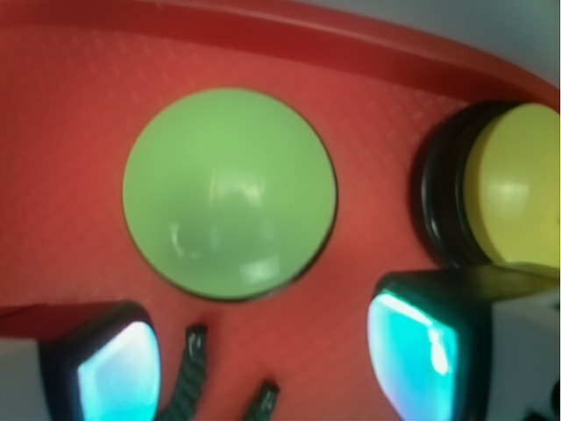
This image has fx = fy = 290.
What depth would a depth sensor at the camera report for the surface at (283, 375), in cm? A rough figure will do. Format: JSON
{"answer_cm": 13}

What depth would a depth sensor at the camera report for the surface at (118, 50), in cm? A rough figure will do. Format: JSON
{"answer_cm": 13}

What depth would a depth sensor at the camera report for the surface at (247, 110), in cm? A rough figure will do. Format: JSON
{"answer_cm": 10}

What depth would a depth sensor at the camera report for the surface at (424, 220), in cm? A rough figure will do. Format: JSON
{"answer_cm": 12}

What depth would a depth sensor at the camera report for the surface at (373, 383), in cm? A rough figure will do. Format: JSON
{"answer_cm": 13}

What depth would a depth sensor at the camera report for the surface at (20, 286), in cm? A rough figure will do. Format: JSON
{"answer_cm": 13}

Estimate the distance from the camera to the surface at (345, 267). (in cm) A rough figure will do. Format: JSON
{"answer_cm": 13}

